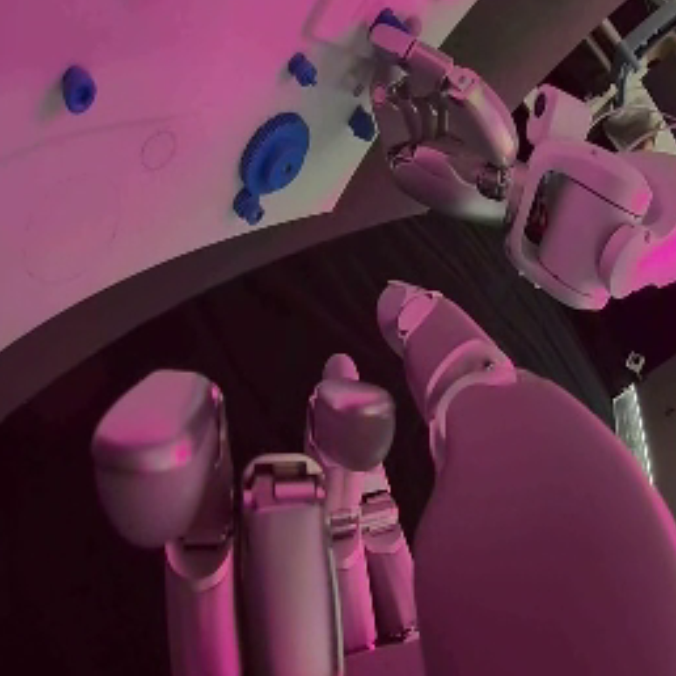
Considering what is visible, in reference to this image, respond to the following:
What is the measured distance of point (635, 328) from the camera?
2.099 m

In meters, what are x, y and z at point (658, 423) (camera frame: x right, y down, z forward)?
(2.045, 0.349, 1.613)

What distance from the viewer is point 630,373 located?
215.7 cm

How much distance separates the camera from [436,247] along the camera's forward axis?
150.4cm

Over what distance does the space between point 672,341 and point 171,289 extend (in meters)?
3.091

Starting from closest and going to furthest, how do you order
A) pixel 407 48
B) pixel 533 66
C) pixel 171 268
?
pixel 407 48 < pixel 171 268 < pixel 533 66

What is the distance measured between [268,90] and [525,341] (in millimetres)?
1822

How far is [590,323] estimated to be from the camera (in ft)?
7.597

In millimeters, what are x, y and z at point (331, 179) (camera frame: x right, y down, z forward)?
(-12, -140, 389)

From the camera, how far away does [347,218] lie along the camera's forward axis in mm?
521

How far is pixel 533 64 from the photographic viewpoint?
18.72 inches

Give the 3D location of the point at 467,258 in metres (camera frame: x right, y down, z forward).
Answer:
(0.624, -0.335, 1.680)

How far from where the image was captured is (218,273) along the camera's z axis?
0.374 m

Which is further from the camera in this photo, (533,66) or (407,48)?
(533,66)

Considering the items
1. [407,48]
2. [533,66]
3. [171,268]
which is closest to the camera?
[407,48]

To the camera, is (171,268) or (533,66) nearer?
(171,268)

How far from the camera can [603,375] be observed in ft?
7.493

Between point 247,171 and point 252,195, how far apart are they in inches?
1.07

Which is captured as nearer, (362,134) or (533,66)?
(362,134)

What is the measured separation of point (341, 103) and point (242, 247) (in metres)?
0.152

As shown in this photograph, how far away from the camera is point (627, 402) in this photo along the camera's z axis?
2079 mm

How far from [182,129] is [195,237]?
9.5cm

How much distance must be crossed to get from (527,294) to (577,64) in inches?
45.04
